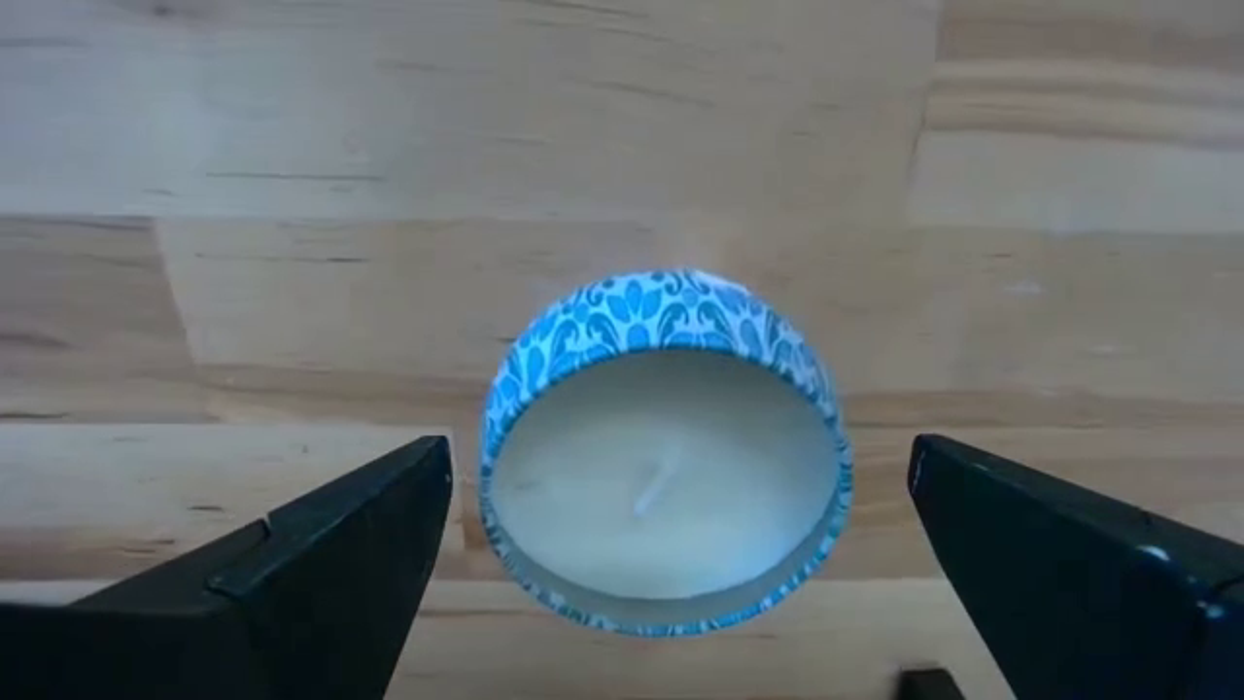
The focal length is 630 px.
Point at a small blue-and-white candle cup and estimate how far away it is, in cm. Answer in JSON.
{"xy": [667, 448], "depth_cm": 10.7}
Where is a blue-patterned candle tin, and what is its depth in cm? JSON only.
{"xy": [663, 310], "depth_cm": 9.6}
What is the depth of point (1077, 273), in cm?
12.5
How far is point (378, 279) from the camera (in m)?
0.12
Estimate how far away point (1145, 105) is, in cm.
11.2
